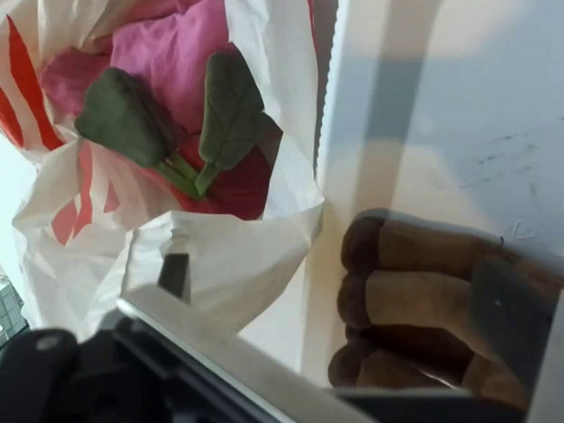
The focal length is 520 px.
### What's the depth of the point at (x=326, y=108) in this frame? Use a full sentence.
From the viewpoint of this photo, the point at (x=326, y=108) is 275 mm away.

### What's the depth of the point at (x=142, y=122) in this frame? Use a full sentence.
From the viewpoint of this photo, the point at (x=142, y=122) is 348 mm away.

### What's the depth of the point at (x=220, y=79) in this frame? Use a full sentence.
From the viewpoint of this photo, the point at (x=220, y=79) is 319 mm away.

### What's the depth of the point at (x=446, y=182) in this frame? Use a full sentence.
From the viewpoint of this photo, the point at (x=446, y=182) is 272 mm away.

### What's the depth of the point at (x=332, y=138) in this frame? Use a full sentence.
From the viewpoint of this photo, the point at (x=332, y=138) is 284 mm away.

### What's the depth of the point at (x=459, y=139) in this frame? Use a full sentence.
From the viewpoint of this photo, the point at (x=459, y=139) is 259 mm away.

